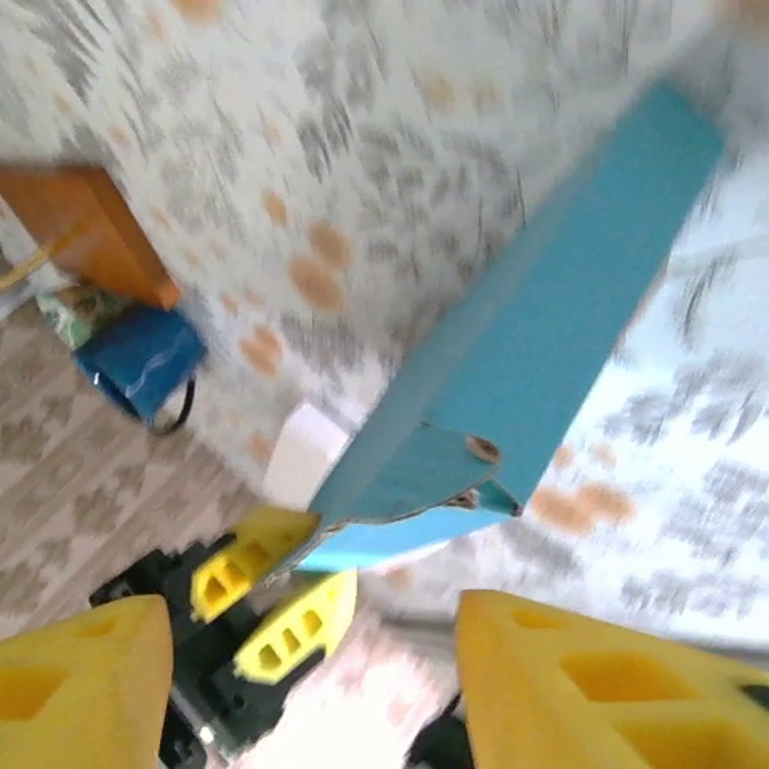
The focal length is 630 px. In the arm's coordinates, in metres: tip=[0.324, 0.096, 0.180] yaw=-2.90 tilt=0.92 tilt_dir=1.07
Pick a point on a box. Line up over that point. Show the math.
Box: pixel (543, 337)
Going straight down, the gripper lands at: (756, 70)
Offset right in the image ≈ -0.002 m
Offset up in the image ≈ -0.015 m
Image right, in the arm's axes = (cos(yaw), sin(yaw)) = (cos(-2.90), sin(-2.90)) = (-0.971, -0.239)
Image up, in the arm's axes = (-sin(yaw), cos(yaw)) = (0.239, -0.971)
Move = offset right × image right + offset up × image up = -0.002 × (-0.971, -0.239) + (-0.015) × (0.239, -0.971) = (-0.002, 0.015) m
Goal = tip + move = (0.324, 0.096) + (-0.002, 0.015) = (0.322, 0.111) m
Distance to move = √((-0.002)² + 0.015²) = 0.015 m
Lined up already (within 0.02 m)? 0.015 < 0.02, so yes
